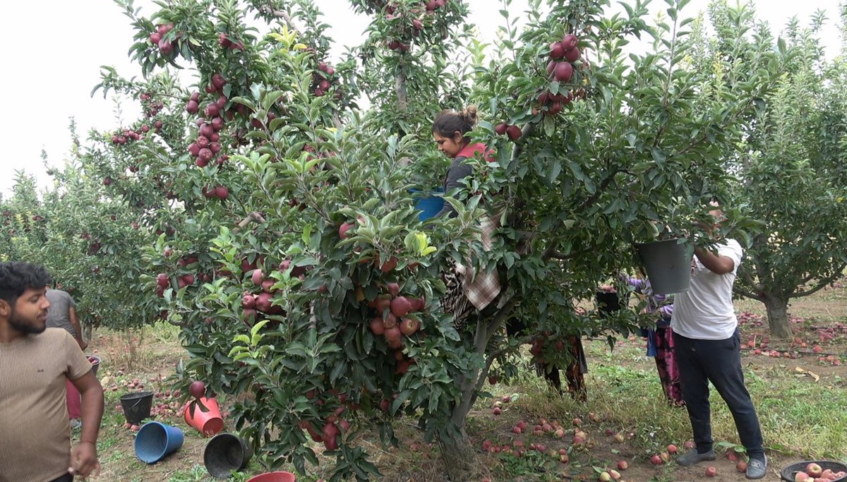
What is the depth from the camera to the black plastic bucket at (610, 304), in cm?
451.2
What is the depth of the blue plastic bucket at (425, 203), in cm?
346.1
